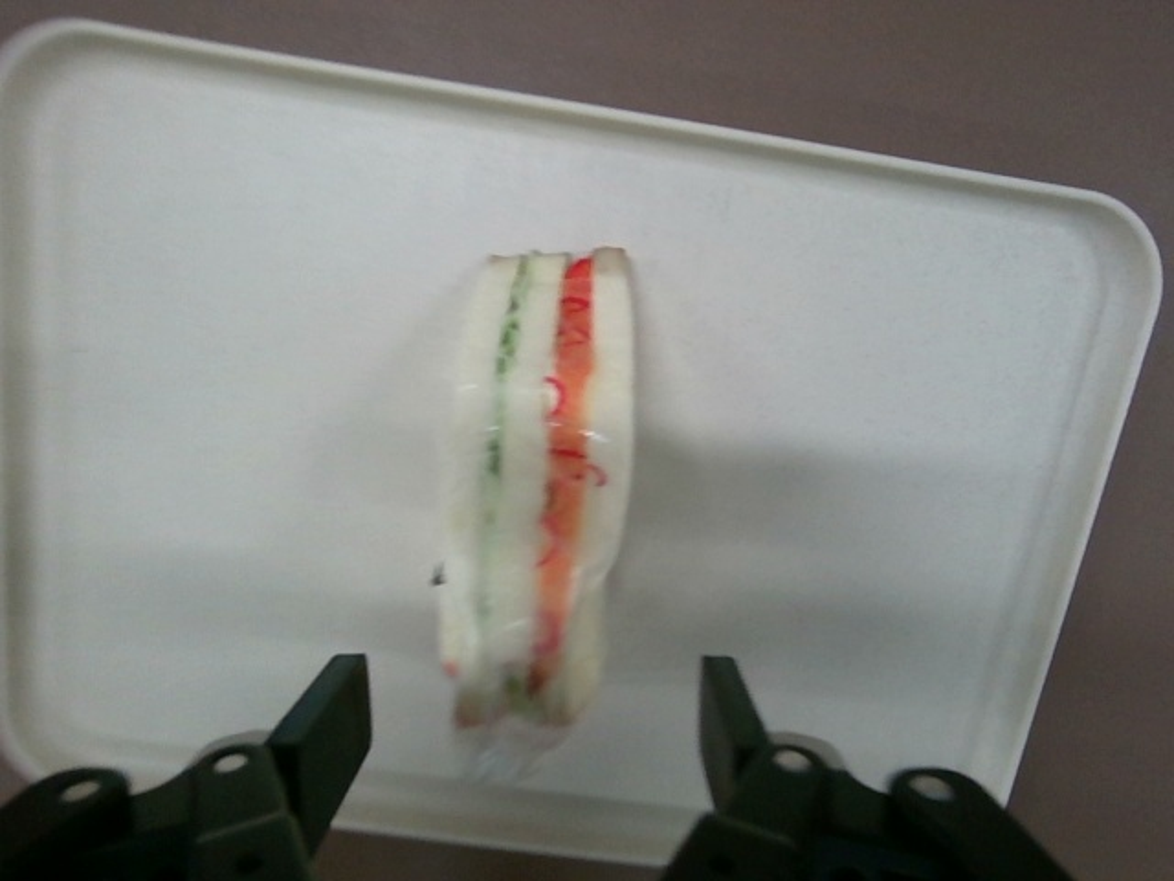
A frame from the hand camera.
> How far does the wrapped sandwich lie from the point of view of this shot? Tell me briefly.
Depth: 184 mm.
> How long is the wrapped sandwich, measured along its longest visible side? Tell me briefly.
Around 179 mm long.
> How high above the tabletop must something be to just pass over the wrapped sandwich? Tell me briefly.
It reaches 72 mm.
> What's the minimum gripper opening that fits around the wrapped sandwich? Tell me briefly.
That'd be about 48 mm.
